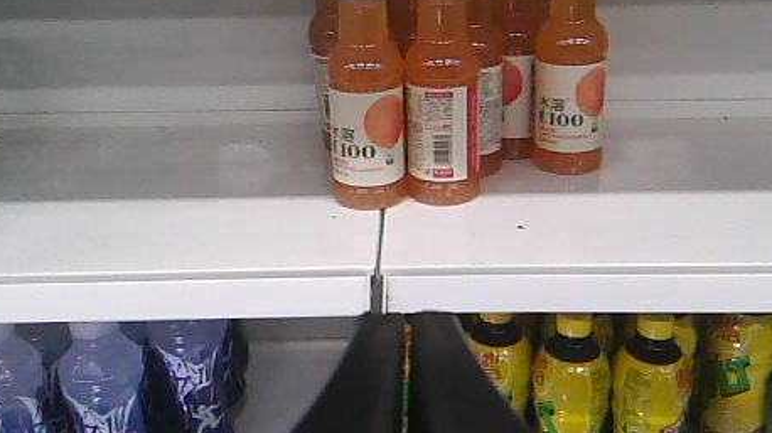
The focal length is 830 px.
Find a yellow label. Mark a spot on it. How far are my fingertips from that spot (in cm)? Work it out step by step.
Where the fingertips would meet: pixel (403, 375), depth ≈ 12.0 cm
Yellow label: pixel (570, 395), depth ≈ 72.1 cm
Ahead = object depth - fingertip depth = 72.1 - 12.0 = 60.1 cm
Right of the fingertips ≈ 14.5 cm
Down from the fingertips ≈ 16.6 cm
Total distance = sqrt(ahead^2 + right^2 + down^2) = sqrt(60.1^2 + 14.5^2 + 16.6^2) = 64.0 cm
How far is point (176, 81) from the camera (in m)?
0.914
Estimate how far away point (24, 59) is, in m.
0.909
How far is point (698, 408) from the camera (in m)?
0.834
